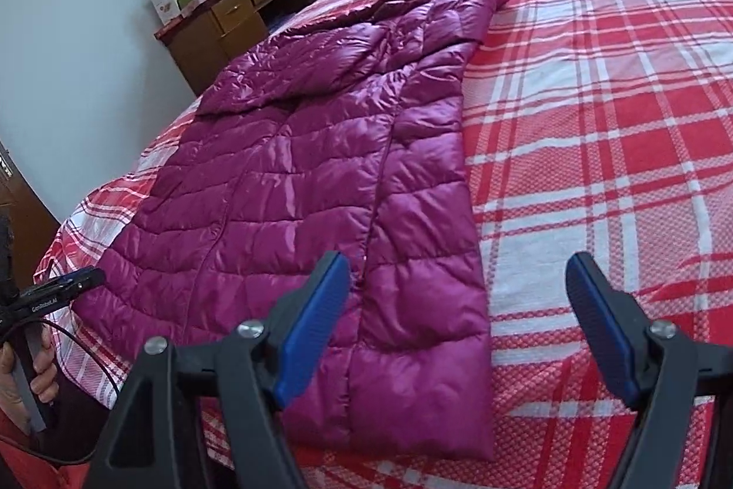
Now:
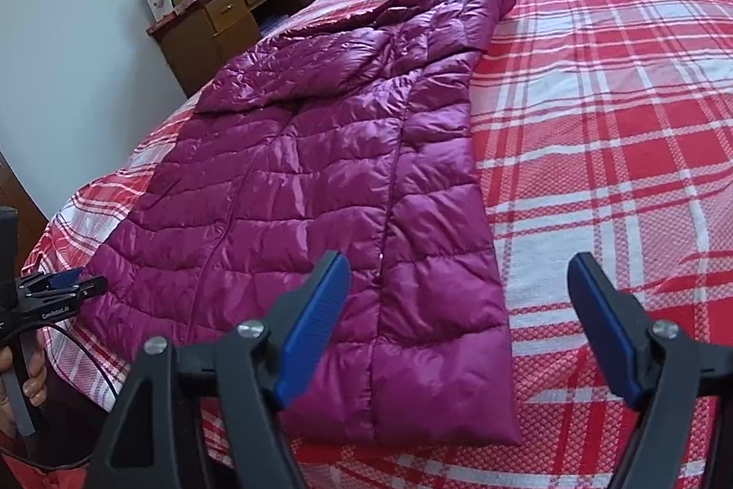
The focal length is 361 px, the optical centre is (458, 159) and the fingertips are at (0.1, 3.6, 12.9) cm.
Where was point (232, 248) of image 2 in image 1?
[225, 249]
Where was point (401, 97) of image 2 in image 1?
[393, 92]
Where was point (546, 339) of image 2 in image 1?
[531, 348]
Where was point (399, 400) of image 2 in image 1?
[373, 408]
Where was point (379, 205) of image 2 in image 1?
[365, 205]
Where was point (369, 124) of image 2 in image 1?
[360, 121]
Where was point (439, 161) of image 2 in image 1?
[426, 158]
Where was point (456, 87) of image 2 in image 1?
[448, 80]
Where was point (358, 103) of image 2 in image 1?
[351, 100]
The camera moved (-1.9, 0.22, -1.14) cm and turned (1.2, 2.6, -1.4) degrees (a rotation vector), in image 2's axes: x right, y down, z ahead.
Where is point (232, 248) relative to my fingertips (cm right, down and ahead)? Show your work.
In image 1: (225, 249)
Lens distortion: too large to triangulate
Depth ≈ 24.5 cm
Right of the camera ≈ -18.4 cm
Down from the camera ≈ 7.2 cm
Offset = (right, down, depth) - fingertips = (-18.4, 7.2, 24.5) - (0.1, 3.6, 12.9) = (-18.5, 3.6, 11.6) cm
Between the fingers? no
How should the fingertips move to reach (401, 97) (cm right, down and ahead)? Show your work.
In image 1: (393, 92)
Lens distortion: small
Without the rotation = (393, 92) rotated by (-1.2, -2.6, 1.4) degrees = (378, 97)
Disparity in x = 378 - 401 = -23 px
Pixels from centre = 378 - 458 = -80 px
Depth = (focal length × move right - pixels from centre × move ahead) / disparity = (361 × (-1.9) - (-80) × (-1.14)) / (-23) = (-685.9 - 91.2) / (-23) = -777.1 / (-23) = 33.8 cm
Right of the camera ≈ -5.5 cm
Down from the camera ≈ -6.0 cm
Offset = (right, down, depth) - fingertips = (-5.5, -6.0, 33.8) - (0.1, 3.6, 12.9) = (-5.6, -9.6, 20.9) cm
Between the fingers? no
